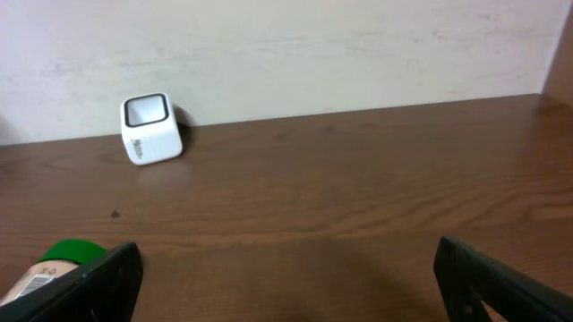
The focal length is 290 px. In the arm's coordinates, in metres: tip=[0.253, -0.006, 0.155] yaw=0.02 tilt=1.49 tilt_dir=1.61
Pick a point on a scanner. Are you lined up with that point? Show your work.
Scanner: at (150, 130)
Where the gripper would land if lowered straight down: below the picture
Gap right in the picture: about -0.230 m
Gap up in the picture: about 0.361 m
Picture right, in the arm's axes = (cos(yaw), sin(yaw)) = (cos(0.02), sin(0.02)) = (1.000, 0.020)
Picture up, in the arm's axes = (-sin(yaw), cos(yaw)) = (-0.020, 1.000)
Move = gap right * picture right + gap up * picture up = -0.230 * (1.000, 0.020) + 0.361 * (-0.020, 1.000) = (-0.237, 0.356) m
Goal = tip + move = (0.253, -0.006) + (-0.237, 0.356) = (0.016, 0.350) m
Distance to move = sqrt((-0.237)^2 + 0.356^2) = 0.428 m
Lined up (within 0.02 m)? 0.428 >= 0.02, so no
